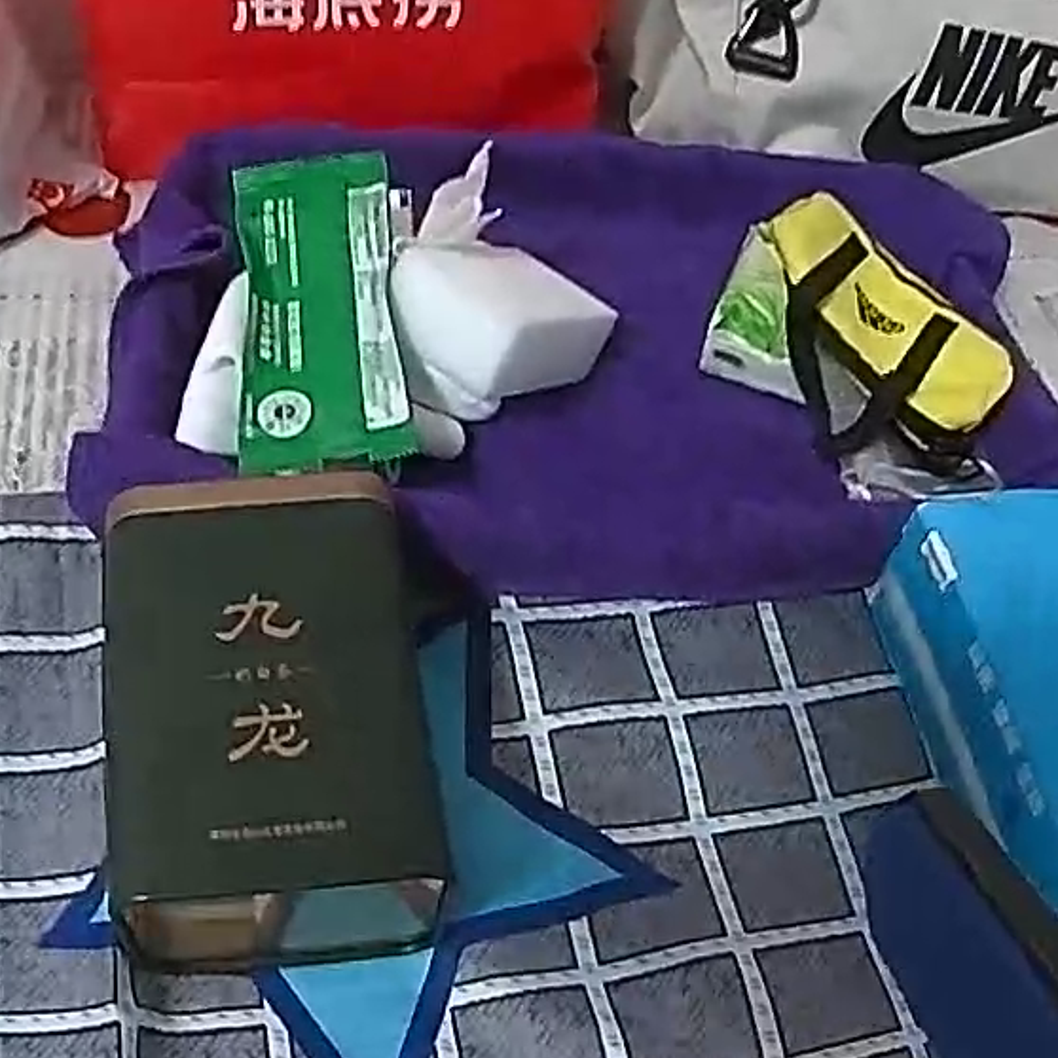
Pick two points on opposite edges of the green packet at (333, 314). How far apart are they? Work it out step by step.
True size ≈ 5.0 cm
Opposite edges: (242, 318), (394, 312)
Apparent size = √((394 − 242)² + (318 − 312)²) = 152 px
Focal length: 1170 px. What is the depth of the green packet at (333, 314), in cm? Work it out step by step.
Depth = focal length × true size / apparent size = 1170 × 5.0 / 152 = 38.5 cm
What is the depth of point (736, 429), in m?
0.416
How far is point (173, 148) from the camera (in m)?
0.503
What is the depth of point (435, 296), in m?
0.371
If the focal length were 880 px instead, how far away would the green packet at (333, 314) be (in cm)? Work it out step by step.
Depth = focal length × true size / apparent size = 880 × 5.0 / 152 = 28.9 cm
